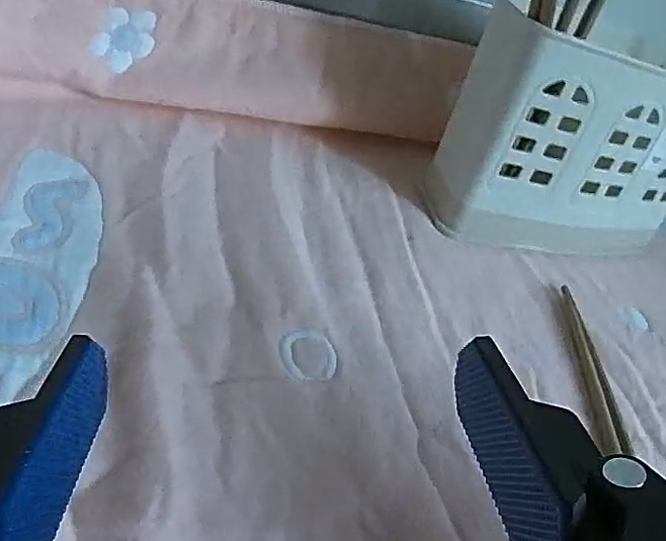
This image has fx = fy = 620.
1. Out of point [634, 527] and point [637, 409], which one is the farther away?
Point [637, 409]
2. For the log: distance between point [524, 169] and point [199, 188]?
Approximately 19.1 cm
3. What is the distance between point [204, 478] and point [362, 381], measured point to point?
Approximately 8.7 cm
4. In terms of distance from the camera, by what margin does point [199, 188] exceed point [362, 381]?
Approximately 7.0 cm
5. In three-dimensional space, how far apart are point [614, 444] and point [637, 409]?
Approximately 3.9 cm
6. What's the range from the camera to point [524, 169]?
Approximately 35.6 cm
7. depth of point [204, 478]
Approximately 21.9 cm
